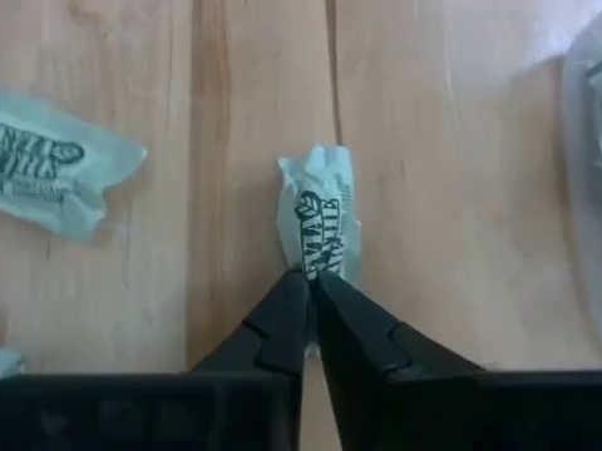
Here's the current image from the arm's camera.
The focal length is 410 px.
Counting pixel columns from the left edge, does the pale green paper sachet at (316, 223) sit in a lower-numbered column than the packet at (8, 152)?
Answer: No
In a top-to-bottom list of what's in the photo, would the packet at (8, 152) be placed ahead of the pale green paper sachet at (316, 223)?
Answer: Yes
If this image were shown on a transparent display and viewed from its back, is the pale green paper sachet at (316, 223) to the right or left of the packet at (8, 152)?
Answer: Left
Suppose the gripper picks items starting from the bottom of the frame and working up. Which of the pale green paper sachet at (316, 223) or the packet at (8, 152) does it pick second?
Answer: The packet
